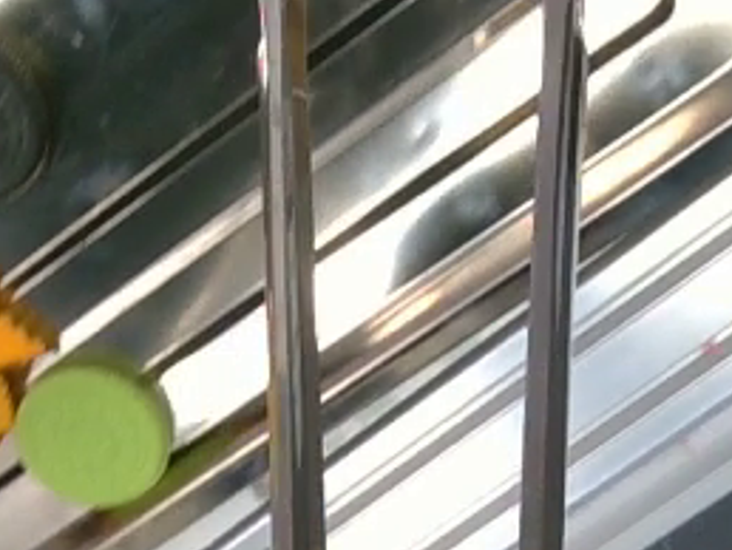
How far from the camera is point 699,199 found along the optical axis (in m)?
0.315

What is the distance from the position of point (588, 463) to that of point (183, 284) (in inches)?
5.33

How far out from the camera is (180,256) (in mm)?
326

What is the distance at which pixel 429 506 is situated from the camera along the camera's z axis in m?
0.348

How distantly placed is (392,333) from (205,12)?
0.334 ft

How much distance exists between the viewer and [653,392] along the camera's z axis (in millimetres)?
334

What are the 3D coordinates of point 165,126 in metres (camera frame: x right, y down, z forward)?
(-0.053, -0.039, 0.314)

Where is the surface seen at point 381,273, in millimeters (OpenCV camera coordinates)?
(5, 0, 325)

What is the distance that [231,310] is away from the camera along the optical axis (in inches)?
13.00

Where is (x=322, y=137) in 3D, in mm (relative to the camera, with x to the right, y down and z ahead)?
(-11, -37, 313)

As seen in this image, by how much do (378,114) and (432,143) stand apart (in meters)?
0.017

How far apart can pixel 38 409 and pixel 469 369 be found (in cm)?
12.7

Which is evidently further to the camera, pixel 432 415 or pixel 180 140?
pixel 432 415

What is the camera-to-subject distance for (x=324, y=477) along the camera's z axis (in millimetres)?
347

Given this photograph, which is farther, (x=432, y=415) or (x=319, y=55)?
(x=432, y=415)

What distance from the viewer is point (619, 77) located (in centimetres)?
30.5

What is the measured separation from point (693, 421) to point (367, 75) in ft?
0.472

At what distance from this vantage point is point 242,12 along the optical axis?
0.304 metres

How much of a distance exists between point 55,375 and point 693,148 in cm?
19.3

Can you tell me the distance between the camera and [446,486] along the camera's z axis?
347mm
